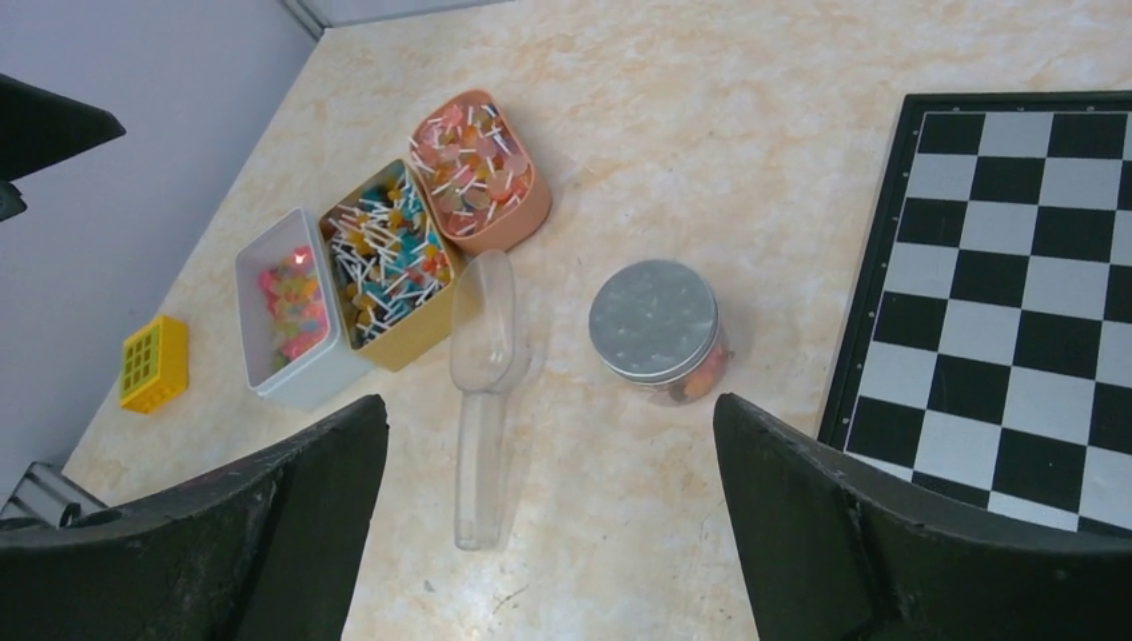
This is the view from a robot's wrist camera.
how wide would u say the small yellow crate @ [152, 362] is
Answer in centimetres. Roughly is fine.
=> 7 cm.
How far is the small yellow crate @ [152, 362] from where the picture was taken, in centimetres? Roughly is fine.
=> 64 cm.
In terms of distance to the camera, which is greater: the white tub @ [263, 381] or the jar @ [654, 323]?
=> The white tub.
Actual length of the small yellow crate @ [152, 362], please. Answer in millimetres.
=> 107 mm.
